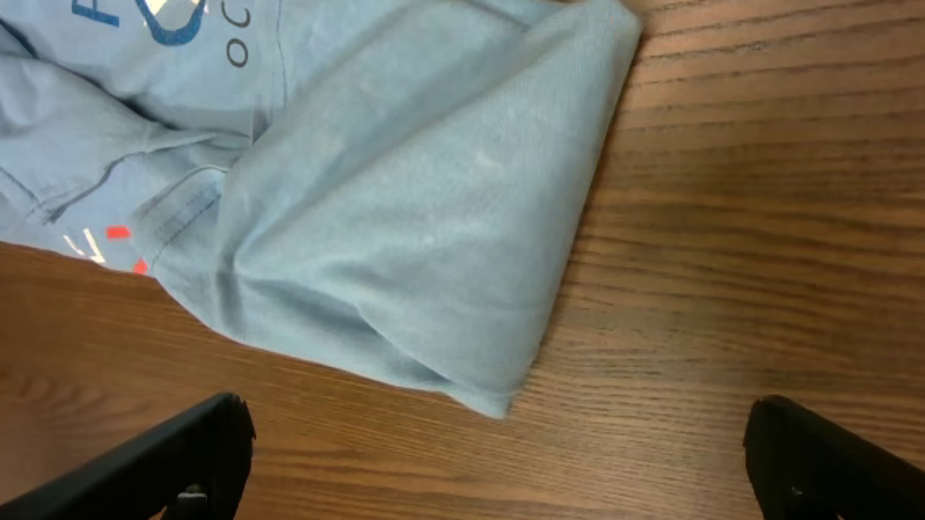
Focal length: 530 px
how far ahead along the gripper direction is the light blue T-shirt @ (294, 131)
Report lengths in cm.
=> 16.9 centimeters
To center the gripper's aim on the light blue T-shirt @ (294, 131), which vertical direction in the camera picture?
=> Up
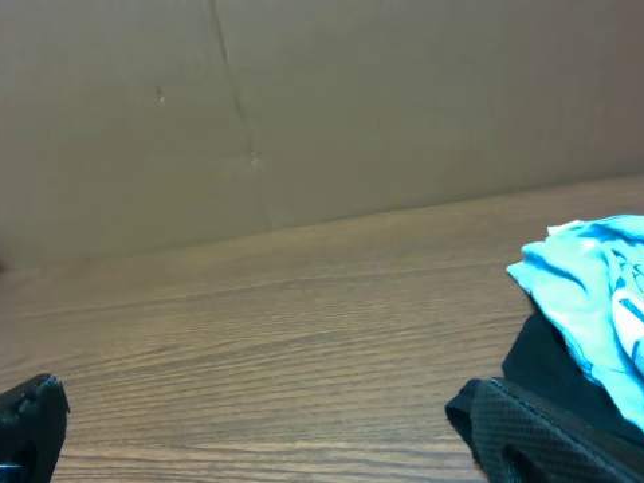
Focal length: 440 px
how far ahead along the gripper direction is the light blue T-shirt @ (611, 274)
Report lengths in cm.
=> 22.0 centimeters
